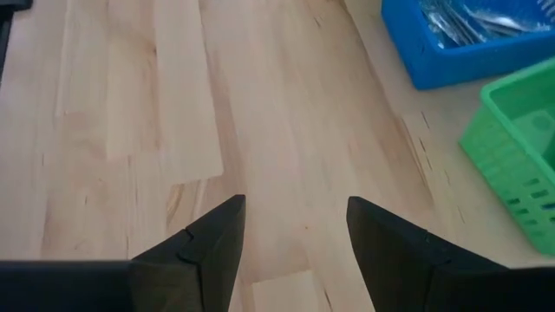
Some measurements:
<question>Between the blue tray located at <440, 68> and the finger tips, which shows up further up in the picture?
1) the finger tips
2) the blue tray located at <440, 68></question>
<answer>2</answer>
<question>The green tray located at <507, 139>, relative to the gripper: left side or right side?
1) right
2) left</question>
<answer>1</answer>
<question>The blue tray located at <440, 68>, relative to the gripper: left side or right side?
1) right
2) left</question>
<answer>1</answer>
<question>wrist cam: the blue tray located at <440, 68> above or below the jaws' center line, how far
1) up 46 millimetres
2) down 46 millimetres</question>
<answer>1</answer>
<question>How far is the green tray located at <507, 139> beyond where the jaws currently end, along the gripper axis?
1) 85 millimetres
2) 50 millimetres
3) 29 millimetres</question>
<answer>2</answer>
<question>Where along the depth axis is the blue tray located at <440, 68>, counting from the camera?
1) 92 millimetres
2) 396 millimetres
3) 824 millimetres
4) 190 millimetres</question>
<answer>4</answer>
